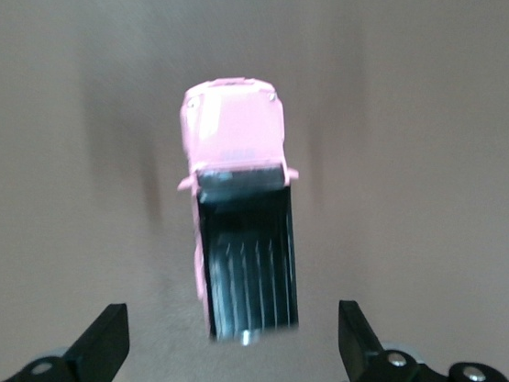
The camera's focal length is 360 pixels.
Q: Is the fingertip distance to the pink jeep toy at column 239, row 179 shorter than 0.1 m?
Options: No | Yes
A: Yes
